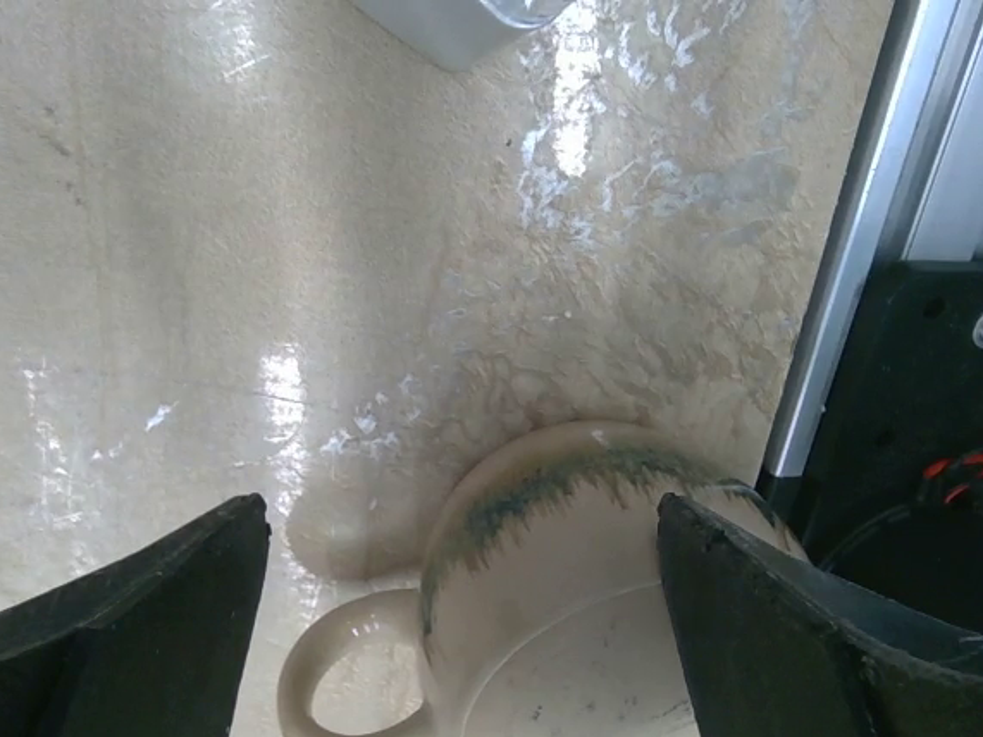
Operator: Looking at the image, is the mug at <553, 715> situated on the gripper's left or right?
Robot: right
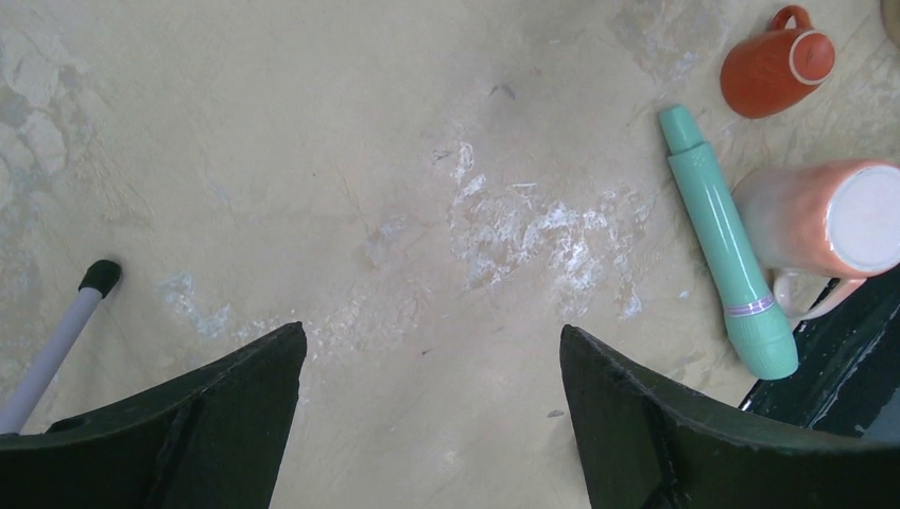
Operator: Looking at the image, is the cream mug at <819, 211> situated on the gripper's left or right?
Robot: right
